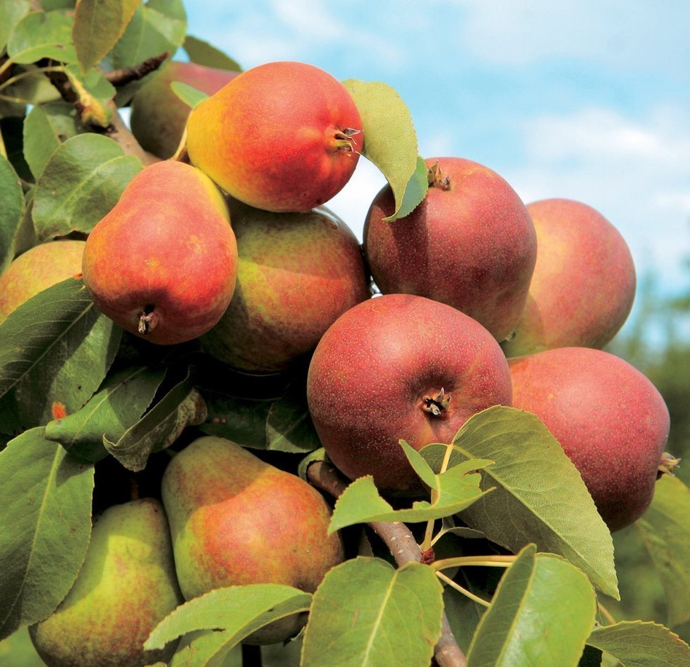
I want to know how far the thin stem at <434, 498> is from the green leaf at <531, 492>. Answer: Roughly 0.046 metres in a straight line.
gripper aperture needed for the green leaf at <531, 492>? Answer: I'd put it at 0.042 metres.
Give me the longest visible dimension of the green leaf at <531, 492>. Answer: I make the green leaf at <531, 492> about 0.087 metres.
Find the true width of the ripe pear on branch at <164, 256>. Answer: My estimate is 0.068 metres.
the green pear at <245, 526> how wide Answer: The green pear at <245, 526>: about 0.065 metres.
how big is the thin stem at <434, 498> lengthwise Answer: It's about 0.040 metres long.
